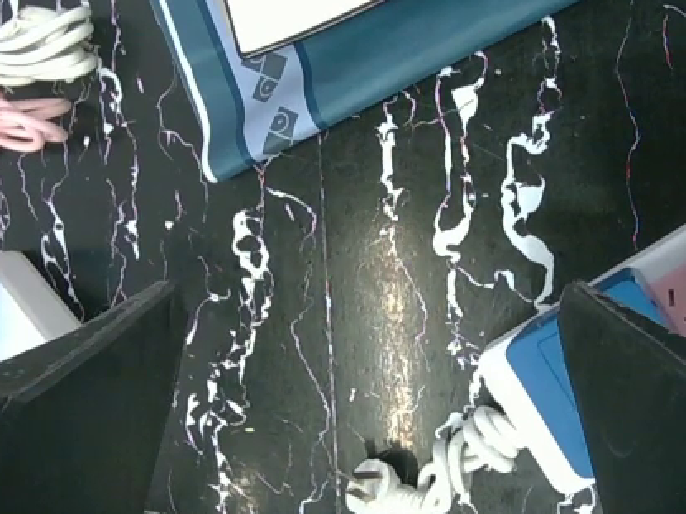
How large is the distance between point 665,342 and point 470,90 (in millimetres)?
260

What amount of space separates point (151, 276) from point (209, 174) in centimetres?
9.3

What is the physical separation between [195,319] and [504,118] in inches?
9.18

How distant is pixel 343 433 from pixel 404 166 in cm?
16.3

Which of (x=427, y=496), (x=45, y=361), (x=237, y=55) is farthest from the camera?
(x=237, y=55)

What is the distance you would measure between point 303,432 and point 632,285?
234 millimetres

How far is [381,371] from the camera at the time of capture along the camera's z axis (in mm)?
379

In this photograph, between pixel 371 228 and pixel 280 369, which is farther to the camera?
pixel 280 369

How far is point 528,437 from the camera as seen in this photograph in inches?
12.52

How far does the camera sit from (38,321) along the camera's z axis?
0.429 metres

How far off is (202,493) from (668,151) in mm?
352

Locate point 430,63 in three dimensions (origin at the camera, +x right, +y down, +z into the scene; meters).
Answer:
(0.047, -0.104, 0.340)

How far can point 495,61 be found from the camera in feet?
1.098

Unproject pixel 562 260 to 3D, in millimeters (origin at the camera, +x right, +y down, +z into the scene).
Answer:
(114, 2, 330)

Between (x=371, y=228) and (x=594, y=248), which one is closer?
(x=594, y=248)

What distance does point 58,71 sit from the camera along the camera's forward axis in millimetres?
422

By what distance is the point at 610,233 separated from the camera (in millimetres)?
319

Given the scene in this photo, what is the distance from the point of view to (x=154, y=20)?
42.3cm

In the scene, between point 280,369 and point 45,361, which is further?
point 280,369

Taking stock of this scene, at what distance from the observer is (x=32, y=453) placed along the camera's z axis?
89mm

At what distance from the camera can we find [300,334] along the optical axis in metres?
0.399

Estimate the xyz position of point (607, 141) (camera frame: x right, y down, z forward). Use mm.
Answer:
(133, -58, 316)

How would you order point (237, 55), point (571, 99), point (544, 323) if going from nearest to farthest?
point (544, 323)
point (571, 99)
point (237, 55)
